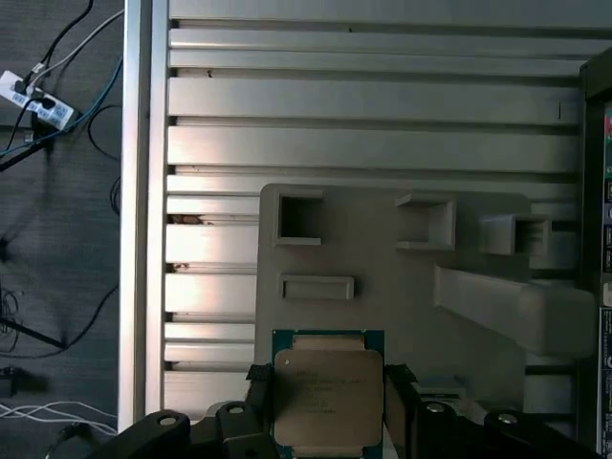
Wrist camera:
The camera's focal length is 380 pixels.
- What depth would a depth sensor at the camera report for the small flat square cpu located at (328, 394)?
A: 30 cm
B: 14 cm
- B
- Could you work out the distance between point (373, 164) and the small flat square cpu located at (328, 394)?
A: 33 cm
B: 53 cm
C: 21 cm
- C
- Which one is deeper in the image, point (111, 191) or point (185, 302)?
A: point (185, 302)
B: point (111, 191)
- B
